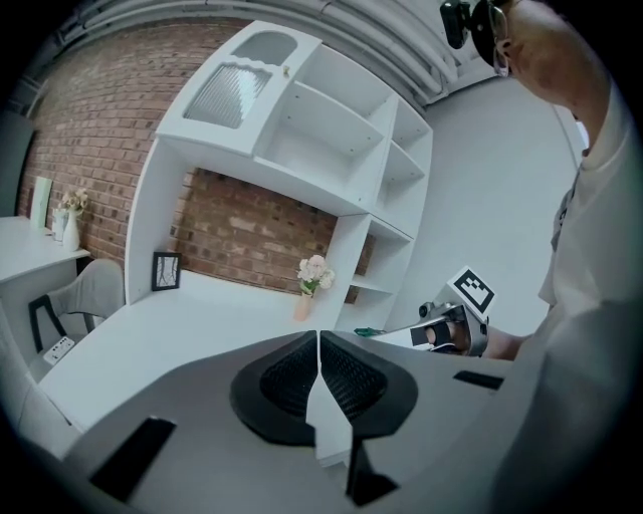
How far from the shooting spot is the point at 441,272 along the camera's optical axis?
0.75 meters

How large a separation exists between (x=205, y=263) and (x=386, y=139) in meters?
0.93

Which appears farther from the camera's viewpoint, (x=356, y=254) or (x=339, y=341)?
(x=356, y=254)

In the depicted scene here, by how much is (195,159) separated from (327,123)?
509 mm

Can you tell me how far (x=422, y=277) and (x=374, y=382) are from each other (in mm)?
1011

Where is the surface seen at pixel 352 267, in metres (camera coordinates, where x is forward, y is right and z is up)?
(0.527, 0.117, -0.038)

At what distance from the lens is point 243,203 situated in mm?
614

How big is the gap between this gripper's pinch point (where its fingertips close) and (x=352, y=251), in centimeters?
45.9

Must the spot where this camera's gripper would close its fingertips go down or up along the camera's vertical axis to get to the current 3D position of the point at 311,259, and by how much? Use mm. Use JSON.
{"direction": "up", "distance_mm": 43}

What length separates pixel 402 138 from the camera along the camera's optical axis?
2.309 ft

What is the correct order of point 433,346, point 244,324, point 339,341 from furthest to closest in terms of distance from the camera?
point 244,324, point 433,346, point 339,341

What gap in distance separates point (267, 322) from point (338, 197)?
20.54 inches

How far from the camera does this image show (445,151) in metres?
0.78

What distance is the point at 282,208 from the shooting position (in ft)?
2.24

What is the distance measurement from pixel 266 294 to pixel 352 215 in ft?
1.65

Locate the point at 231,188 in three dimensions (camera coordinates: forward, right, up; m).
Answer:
(0.580, -0.384, 0.303)

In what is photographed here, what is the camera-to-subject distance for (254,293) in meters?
0.62

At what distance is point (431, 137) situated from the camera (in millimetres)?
573

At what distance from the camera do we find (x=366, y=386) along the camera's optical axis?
63 millimetres

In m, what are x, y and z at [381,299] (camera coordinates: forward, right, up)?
(0.692, 0.302, -0.209)

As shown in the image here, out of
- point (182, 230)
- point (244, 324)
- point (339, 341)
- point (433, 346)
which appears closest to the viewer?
point (339, 341)

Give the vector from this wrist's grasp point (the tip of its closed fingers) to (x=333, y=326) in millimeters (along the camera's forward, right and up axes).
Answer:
(428, 44, -210)

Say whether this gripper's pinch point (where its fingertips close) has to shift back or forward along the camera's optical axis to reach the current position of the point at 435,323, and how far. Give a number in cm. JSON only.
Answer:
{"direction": "forward", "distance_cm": 2.3}

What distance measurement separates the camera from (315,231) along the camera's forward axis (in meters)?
0.77

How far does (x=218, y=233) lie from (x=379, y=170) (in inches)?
27.81

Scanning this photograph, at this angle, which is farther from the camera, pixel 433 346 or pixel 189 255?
pixel 189 255

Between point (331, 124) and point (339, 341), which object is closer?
point (339, 341)
